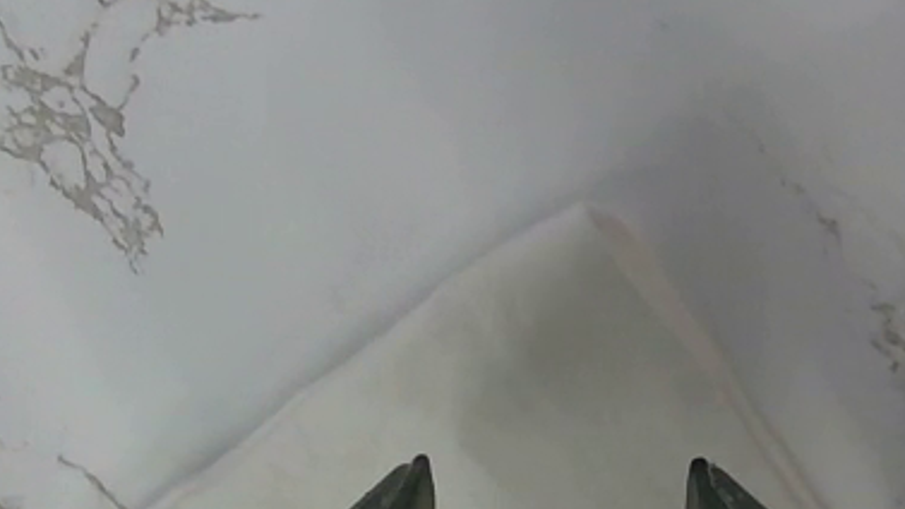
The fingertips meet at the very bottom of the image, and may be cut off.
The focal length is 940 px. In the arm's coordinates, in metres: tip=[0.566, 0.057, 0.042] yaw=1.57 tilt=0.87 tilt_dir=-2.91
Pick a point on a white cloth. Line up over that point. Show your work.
White cloth: pixel (560, 392)
Going straight down, the gripper lands at: (591, 470)
Gap right in the picture ≈ -0.006 m
Gap up in the picture ≈ 0.014 m
Picture right, in the arm's axes = (cos(yaw), sin(yaw)) = (cos(1.57), sin(1.57)) = (0.001, 1.000)
Picture up, in the arm's axes = (-sin(yaw), cos(yaw)) = (-1.000, 0.001)
Move = gap right · picture right + gap up · picture up = -0.006 · (0.001, 1.000) + 0.014 · (-1.000, 0.001) = (-0.014, -0.006) m
Target = tip + move = (0.566, 0.057) + (-0.014, -0.006) = (0.552, 0.051) m
Length of the move = √((-0.014)² + (-0.006)²) = 0.015 m
Lined up to begin with (within 0.02 m)? 0.015 < 0.02, so yes
